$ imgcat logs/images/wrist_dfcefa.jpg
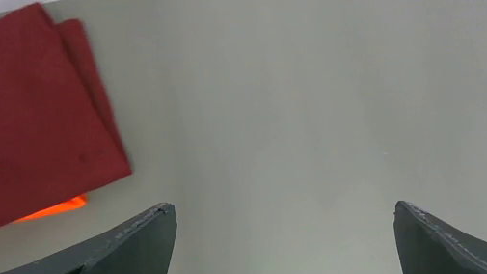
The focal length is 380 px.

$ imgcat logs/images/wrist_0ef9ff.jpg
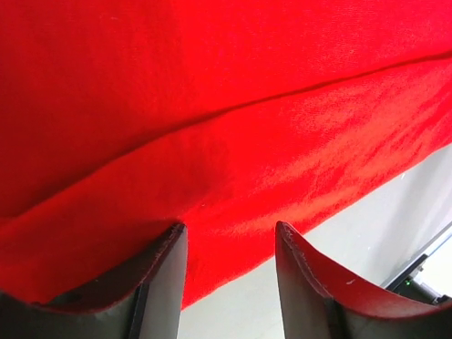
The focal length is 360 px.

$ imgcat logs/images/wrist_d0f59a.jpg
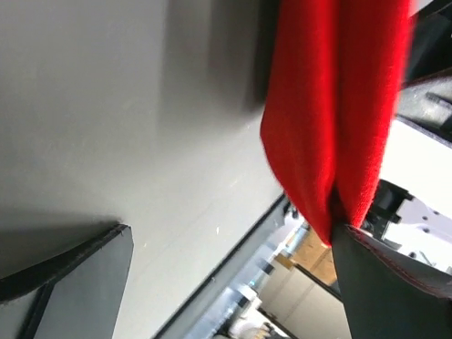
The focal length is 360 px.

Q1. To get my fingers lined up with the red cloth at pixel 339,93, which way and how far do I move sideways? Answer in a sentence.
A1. For the fingers to line up with the red cloth at pixel 339,93, the hand should shift 4.0 centimetres to the right.

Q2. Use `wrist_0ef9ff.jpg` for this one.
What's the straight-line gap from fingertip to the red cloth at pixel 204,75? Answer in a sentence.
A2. From the fingertips, the distance to the red cloth at pixel 204,75 comes to 6.6 centimetres.

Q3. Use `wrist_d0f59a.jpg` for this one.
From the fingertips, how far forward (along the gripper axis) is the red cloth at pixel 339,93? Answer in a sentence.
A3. The along-axis distance from the fingertips to the red cloth at pixel 339,93 works out to 2.8 centimetres.

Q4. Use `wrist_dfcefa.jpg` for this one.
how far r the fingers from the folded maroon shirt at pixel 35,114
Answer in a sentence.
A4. Measured at the fingertips, my distance to the folded maroon shirt at pixel 35,114 is 36.1 centimetres.

